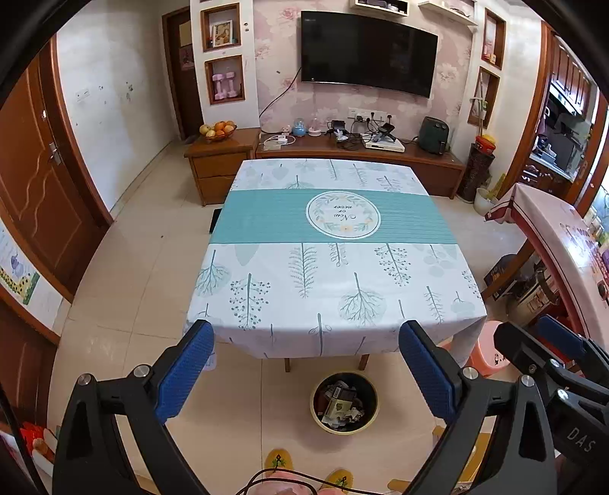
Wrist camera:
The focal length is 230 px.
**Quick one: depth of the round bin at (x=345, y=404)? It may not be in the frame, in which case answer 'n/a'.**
The camera is 0.71 m from the round bin at (x=345, y=404).

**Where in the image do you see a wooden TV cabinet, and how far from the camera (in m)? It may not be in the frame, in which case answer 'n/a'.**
(x=358, y=152), 1.54 m

